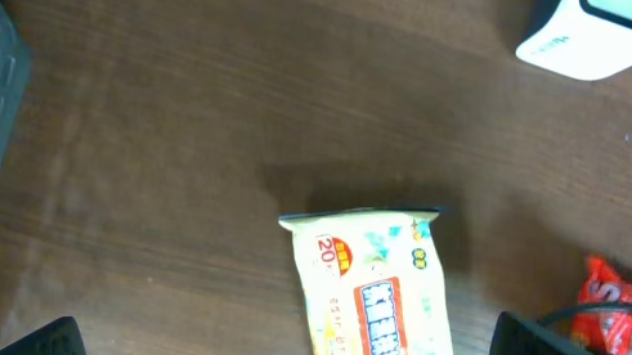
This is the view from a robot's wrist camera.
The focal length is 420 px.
pixel [98, 179] distance from viewpoint:
35 centimeters
Euclidean distance pixel [377, 266] to pixel [213, 133]:
18 centimeters
spatial distance pixel [250, 126] to pixel [397, 216]:
15 centimeters
pixel [250, 126] distance from lens:
37 centimeters
pixel [213, 133] observed depth:
37 centimeters
pixel [377, 266] camera range:
34 centimeters
pixel [98, 179] distance from pixel [599, 68]:
45 centimeters
